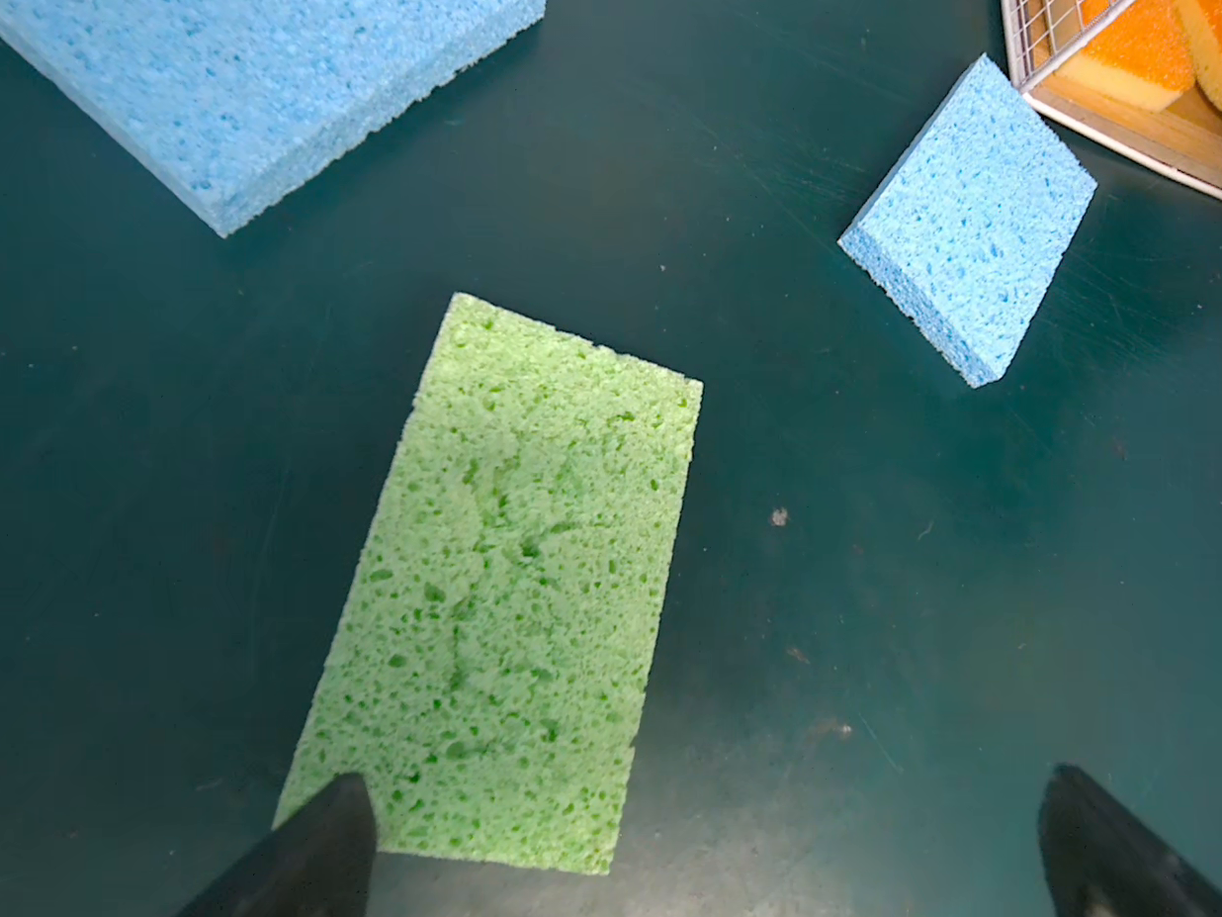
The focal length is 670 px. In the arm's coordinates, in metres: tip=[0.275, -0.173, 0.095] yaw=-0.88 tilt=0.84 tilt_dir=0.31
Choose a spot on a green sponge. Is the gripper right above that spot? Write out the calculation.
Green sponge: at (478, 699)
Spot straight below the gripper: (592, 733)
Gap right in the picture: about -0.025 m
Gap up in the picture: about 0.008 m
Picture right, in the arm's axes = (cos(yaw), sin(yaw)) = (cos(-0.88), sin(-0.88)) = (0.637, -0.771)
Picture up, in the arm's axes = (-sin(yaw), cos(yaw)) = (0.771, 0.637)
Move = gap right * picture right + gap up * picture up = -0.025 * (0.637, -0.771) + 0.008 * (0.771, 0.637) = (-0.010, 0.024) m
Target = tip + move = (0.275, -0.173) + (-0.010, 0.024) = (0.265, -0.149) m
Distance to move = sqrt((-0.010)^2 + 0.024^2) = 0.026 m
Lined up (within 0.02 m)? 0.026 >= 0.02, so no
